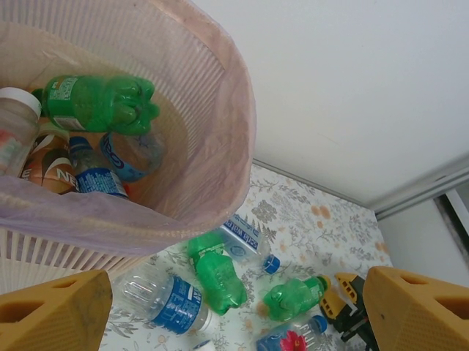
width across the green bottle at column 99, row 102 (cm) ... 5.7
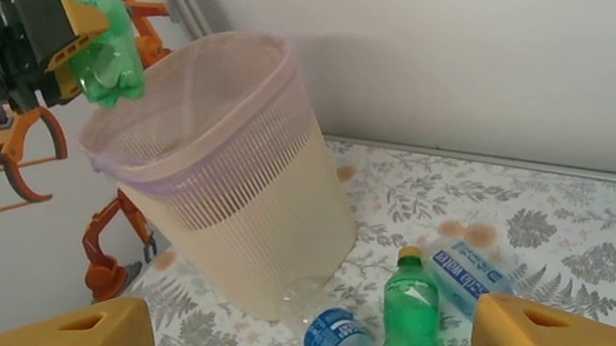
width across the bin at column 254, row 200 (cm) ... 22.4
